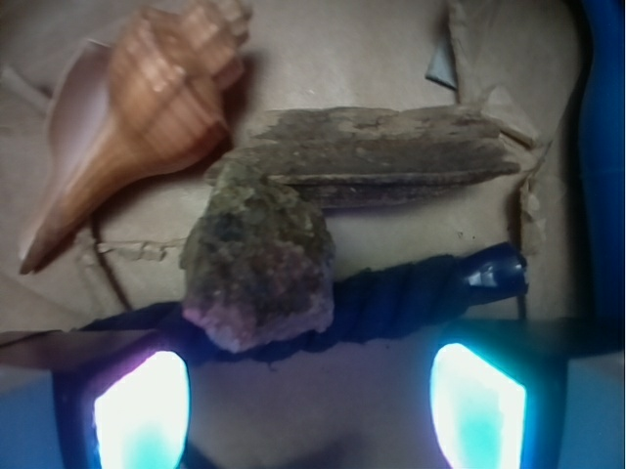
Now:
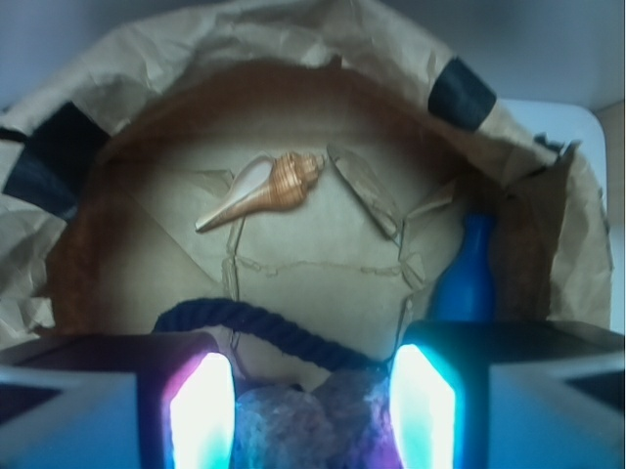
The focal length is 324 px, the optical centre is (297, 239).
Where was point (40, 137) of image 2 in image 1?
out of view
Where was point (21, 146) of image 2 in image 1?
out of view
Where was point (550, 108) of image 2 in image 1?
out of view
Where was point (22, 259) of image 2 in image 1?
out of view
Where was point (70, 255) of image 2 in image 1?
out of view
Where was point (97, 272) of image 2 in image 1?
out of view
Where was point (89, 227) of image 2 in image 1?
out of view
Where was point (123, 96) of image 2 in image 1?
out of view
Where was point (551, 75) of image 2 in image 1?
out of view
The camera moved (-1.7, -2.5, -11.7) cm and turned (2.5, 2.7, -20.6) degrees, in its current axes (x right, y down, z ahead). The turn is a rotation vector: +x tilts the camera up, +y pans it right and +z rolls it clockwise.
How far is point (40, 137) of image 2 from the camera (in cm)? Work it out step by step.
Same point in image 1: out of view, so can't triangulate
Depth by eye ≈ 10.3 cm
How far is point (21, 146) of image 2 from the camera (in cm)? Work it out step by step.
Same point in image 1: out of view, so can't triangulate
Depth by eye ≈ 10.1 cm
